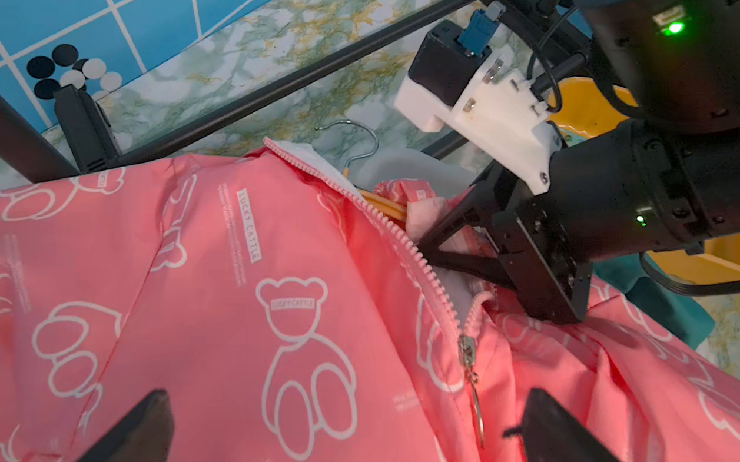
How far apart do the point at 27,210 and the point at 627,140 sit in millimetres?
316

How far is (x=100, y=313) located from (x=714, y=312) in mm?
528

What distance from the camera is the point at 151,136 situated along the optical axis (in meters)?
0.413

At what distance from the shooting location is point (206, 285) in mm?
200

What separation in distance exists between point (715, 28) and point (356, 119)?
1.198 ft

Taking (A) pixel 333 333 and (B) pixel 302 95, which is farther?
(B) pixel 302 95

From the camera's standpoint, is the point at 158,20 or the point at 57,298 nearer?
the point at 57,298

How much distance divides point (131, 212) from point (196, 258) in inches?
2.27

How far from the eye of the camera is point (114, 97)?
425mm

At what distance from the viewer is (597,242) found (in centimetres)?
20.1

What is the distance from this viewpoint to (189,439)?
6.55 inches

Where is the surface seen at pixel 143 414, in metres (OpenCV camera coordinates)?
(-0.049, 0.036, 0.085)

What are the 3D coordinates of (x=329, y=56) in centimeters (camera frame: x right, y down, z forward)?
(-5.0, -20.2, 46.2)

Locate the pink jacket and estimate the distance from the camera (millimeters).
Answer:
(244, 313), 192 millimeters

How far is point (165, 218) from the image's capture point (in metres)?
0.222

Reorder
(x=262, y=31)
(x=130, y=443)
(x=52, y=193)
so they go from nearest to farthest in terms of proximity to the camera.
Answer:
(x=130, y=443), (x=52, y=193), (x=262, y=31)

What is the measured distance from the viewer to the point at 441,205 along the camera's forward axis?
257 mm

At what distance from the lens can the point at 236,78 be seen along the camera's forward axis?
0.457 meters
